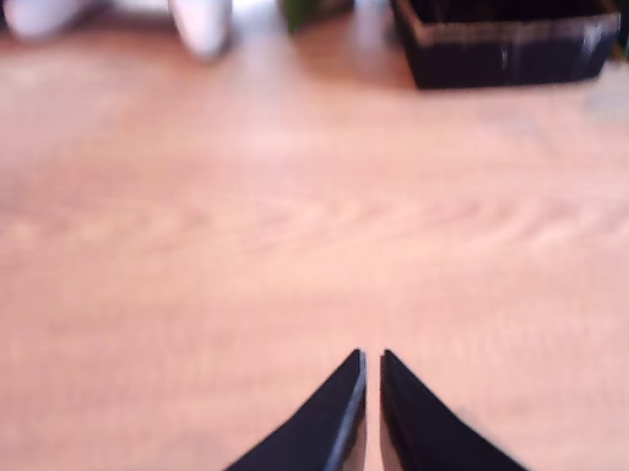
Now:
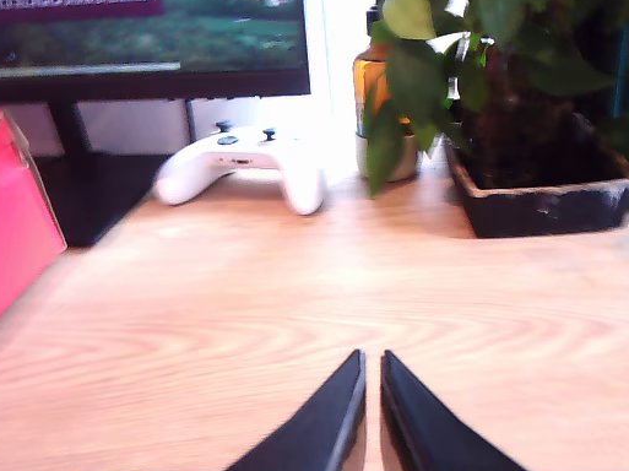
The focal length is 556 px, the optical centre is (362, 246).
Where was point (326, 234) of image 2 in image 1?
[232, 83]
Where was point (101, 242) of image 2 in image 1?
out of view
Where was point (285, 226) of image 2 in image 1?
[178, 70]
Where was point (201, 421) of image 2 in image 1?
[56, 334]
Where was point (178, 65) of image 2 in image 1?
out of view
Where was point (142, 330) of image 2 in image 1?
out of view
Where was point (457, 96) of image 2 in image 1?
out of view
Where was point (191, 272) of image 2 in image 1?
[52, 132]
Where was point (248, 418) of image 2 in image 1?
[118, 330]
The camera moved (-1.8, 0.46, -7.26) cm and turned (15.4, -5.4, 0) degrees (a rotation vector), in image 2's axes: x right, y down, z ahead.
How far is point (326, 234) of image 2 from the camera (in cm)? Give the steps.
Match in image 1: (232, 83)
Lens distortion: small
With the camera's turn undone = (232, 83) rotated by (-15.4, 5.4, 0) degrees = (291, 238)
Disparity in x = 291 - 326 = -35 px
Pixels from centre = 291 - 362 = -71 px
Depth = (focal length * move right - pixels from centre * move ahead) / disparity = (556 * (-1.8) - (-71) * (-7.26)) / (-35) = (-1000.8 - 515.46) / (-35) = -1516.26 / (-35) = 43.3 cm
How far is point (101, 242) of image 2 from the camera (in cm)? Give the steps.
Match in image 1: out of view, so can't triangulate
Estimated depth ~ 45.7 cm
